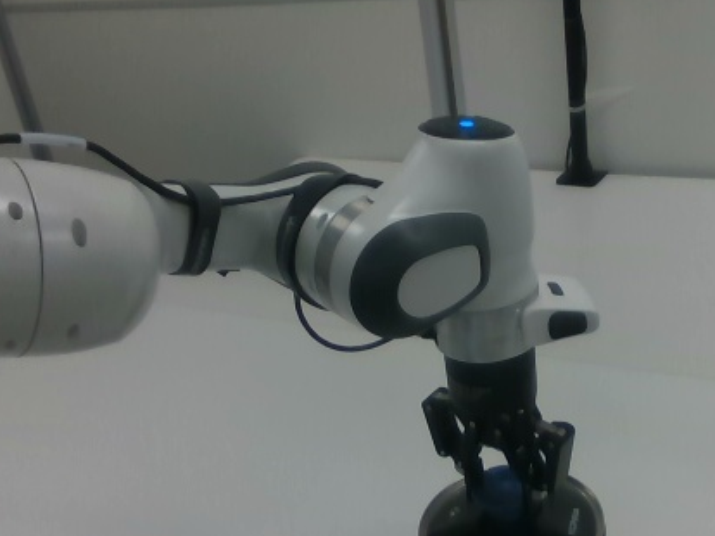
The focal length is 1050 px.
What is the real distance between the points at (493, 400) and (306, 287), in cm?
18.0
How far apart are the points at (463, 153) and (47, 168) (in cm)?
27.8
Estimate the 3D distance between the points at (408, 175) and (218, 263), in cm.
15.2
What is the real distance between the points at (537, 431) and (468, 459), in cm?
8.4
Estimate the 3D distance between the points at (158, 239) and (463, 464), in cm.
39.8
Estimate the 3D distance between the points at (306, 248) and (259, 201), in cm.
5.8
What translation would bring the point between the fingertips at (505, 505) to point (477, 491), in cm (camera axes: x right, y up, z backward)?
-2.4, 1.2, -0.8
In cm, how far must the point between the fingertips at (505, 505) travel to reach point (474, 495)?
3.0
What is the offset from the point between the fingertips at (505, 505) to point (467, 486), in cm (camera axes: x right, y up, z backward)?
-3.4, 1.7, 0.0
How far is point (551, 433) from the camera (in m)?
0.854
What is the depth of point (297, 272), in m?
0.753
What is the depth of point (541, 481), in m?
0.880
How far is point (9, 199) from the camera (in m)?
0.541
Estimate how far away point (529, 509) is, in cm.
90.9
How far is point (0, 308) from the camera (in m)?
0.541
